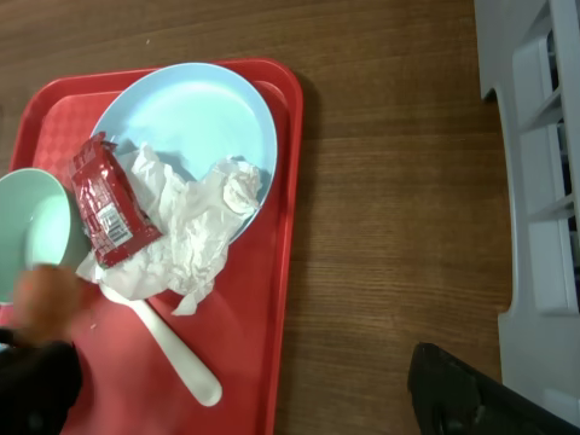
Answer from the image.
To place the pale blue plate at (186, 110) at the red wrapper, would a person move it down or up in the picture?
=> Down.
Quick one: is the gripper right or left of the red wrapper in the frame?
=> Right.
Assess: does a 30 centimeters forward motion of the gripper take the fingertips past the red wrapper? (yes/no)
=> Yes.
From the pale blue plate at (186, 110), is the gripper toward the right or left edge of the image?
=> Right.
